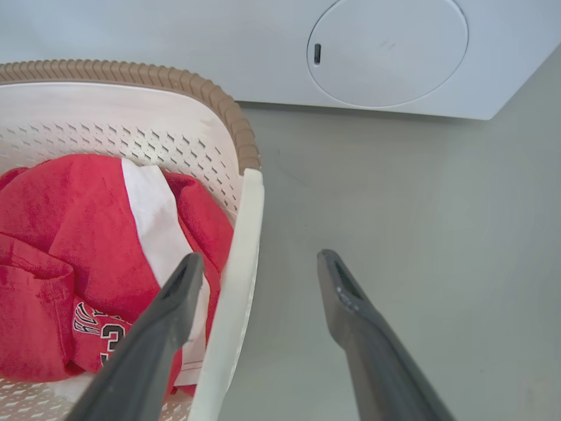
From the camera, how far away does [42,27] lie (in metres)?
0.228

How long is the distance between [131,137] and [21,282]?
13.6cm

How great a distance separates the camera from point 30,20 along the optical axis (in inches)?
8.68

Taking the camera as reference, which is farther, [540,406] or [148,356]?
[540,406]

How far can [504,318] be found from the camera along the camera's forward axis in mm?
236

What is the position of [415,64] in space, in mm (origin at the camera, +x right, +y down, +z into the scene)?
(102, -111, 222)

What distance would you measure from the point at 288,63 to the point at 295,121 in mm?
67

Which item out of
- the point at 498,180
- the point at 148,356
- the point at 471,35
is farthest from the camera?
the point at 498,180

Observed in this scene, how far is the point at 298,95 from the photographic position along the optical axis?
27.3 centimetres

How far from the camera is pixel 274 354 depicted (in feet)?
0.805

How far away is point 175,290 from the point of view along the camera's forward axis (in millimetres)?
81

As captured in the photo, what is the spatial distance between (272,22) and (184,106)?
0.092 meters

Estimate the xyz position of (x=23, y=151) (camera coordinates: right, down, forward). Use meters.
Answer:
(-0.226, -0.052, 0.228)

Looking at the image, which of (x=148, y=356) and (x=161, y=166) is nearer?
(x=148, y=356)

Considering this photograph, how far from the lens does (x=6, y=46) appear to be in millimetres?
257

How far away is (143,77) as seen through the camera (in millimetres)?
166

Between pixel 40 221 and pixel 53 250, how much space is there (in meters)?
0.027

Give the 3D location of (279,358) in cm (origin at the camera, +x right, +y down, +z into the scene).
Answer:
(-0.1, 12.6, 24.5)

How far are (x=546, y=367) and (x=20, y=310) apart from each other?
40.0 centimetres

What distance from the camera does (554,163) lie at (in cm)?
26.3

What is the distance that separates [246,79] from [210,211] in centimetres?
12.9

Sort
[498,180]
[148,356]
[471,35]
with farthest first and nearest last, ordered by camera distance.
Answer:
[498,180] > [471,35] > [148,356]
